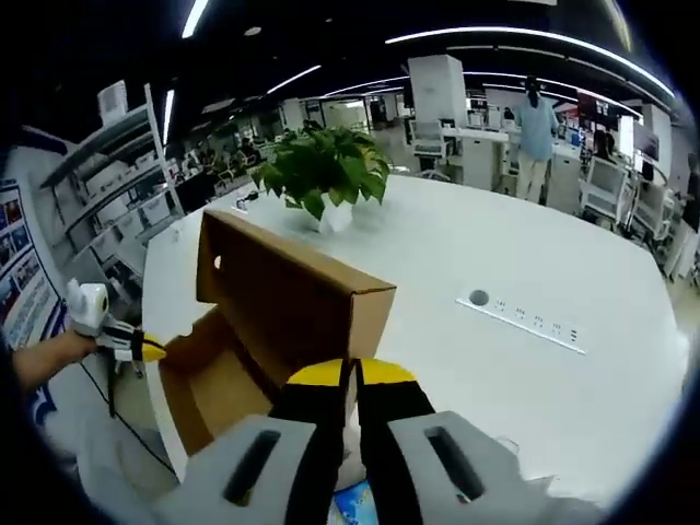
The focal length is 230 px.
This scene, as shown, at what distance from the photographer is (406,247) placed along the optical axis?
54.5cm

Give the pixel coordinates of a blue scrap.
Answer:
[354,504]

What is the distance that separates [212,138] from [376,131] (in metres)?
4.32

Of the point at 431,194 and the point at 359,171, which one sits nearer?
the point at 359,171

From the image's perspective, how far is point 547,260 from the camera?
0.40m

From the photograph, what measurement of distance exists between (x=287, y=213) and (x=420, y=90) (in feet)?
16.99

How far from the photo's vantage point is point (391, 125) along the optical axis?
511.6 cm

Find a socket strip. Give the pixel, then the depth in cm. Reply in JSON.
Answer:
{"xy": [525, 318], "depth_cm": 30.9}

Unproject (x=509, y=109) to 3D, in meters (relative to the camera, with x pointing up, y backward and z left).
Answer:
(3.693, -3.816, -3.929)

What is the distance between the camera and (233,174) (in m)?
4.84

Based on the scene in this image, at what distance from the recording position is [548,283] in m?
0.35

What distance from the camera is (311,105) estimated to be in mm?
5261

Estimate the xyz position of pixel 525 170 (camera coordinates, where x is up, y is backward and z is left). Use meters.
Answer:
(0.936, -1.793, -1.847)

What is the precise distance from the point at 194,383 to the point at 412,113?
6033mm

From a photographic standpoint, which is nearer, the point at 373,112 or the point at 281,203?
the point at 281,203

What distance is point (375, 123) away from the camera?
528.8cm

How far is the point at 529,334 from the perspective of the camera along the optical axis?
0.28 m

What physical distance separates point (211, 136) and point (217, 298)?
6.39m

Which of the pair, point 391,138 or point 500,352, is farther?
point 391,138
